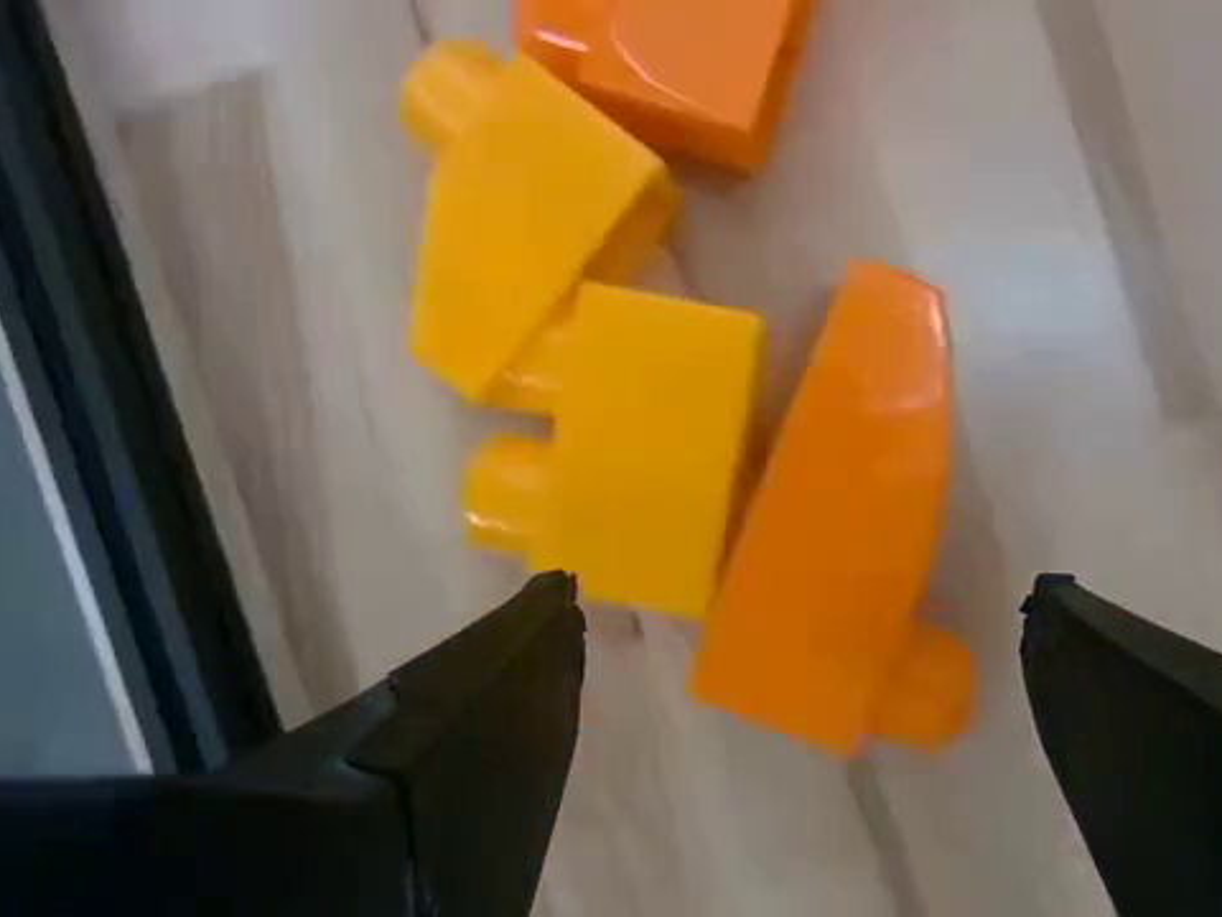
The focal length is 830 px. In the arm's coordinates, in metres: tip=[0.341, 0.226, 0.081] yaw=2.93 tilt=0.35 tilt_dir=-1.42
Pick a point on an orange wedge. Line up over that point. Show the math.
Orange wedge: pixel (841, 541)
Going straight down, the gripper lands at: (820, 555)
Error right in the picture ≈ 0.003 m
Error up in the picture ≈ 0.003 m
Picture right, in the arm's axes = (cos(yaw), sin(yaw)) = (cos(2.93), sin(2.93)) = (-0.978, 0.210)
Picture up, in the arm's axes = (-sin(yaw), cos(yaw)) = (-0.210, -0.978)
Move = error right × picture right + error up × picture up = 0.003 × (-0.978, 0.210) + 0.003 × (-0.210, -0.978) = (-0.004, -0.002) m
Target = tip + move = (0.341, 0.226) + (-0.004, -0.002) = (0.337, 0.224) m
Distance to move = √((-0.004)² + (-0.002)²) = 0.004 m
Lined up before moving (within 0.02 m)? 0.004 < 0.02, so yes
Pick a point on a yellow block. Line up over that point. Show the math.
Yellow block: pixel (632, 452)
Going straight down, the gripper lands at: (820, 555)
Error right in the picture ≈ -0.038 m
Error up in the picture ≈ 0.020 m
Picture right, in the arm's axes = (cos(yaw), sin(yaw)) = (cos(2.93), sin(2.93)) = (-0.978, 0.210)
Picture up, in the arm's axes = (-sin(yaw), cos(yaw)) = (-0.210, -0.978)
Move = error right × picture right + error up × picture up = -0.038 × (-0.978, 0.210) + 0.020 × (-0.210, -0.978) = (0.033, -0.028) m
Target = tip + move = (0.341, 0.226) + (0.033, -0.028) = (0.374, 0.198) m
Distance to move = √(0.033² + (-0.028)²) = 0.043 m
Lined up before moving (within 0.02 m)? 0.043 ≥ 0.02, so no
